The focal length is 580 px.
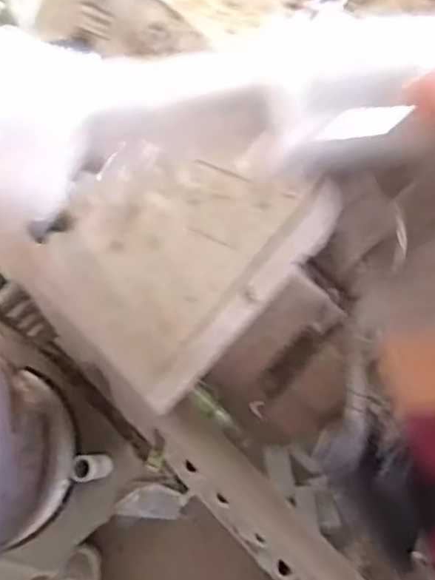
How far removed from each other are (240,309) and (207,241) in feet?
0.213

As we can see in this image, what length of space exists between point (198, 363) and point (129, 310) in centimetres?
8.1

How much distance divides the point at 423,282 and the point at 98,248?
1.069 ft

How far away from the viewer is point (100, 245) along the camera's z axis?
54.5 centimetres

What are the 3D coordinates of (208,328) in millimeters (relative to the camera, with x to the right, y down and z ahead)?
(-10, 31, 540)

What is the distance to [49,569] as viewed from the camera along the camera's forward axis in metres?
1.234

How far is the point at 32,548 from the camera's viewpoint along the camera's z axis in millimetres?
1221

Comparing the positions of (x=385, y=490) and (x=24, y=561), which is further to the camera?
(x=24, y=561)

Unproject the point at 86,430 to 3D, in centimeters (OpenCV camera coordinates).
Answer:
(-25.4, 25.8, 114.5)

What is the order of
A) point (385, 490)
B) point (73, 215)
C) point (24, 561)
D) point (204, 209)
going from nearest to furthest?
point (385, 490)
point (204, 209)
point (73, 215)
point (24, 561)

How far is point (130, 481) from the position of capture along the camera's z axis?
1.230m

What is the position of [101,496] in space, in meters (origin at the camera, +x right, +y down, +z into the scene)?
(-0.235, 0.396, 1.221)

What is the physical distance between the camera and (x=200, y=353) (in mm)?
556

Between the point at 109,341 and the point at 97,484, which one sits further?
the point at 97,484

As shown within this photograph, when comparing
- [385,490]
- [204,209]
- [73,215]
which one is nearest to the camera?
[385,490]

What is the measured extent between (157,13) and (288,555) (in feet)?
1.983

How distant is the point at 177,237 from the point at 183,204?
3.2cm

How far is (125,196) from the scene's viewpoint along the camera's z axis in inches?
20.23

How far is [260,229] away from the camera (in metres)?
0.474

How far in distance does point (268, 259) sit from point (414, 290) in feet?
0.594

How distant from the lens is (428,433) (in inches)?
12.77

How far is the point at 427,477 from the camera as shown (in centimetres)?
32.6

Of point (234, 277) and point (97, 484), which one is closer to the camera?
point (234, 277)
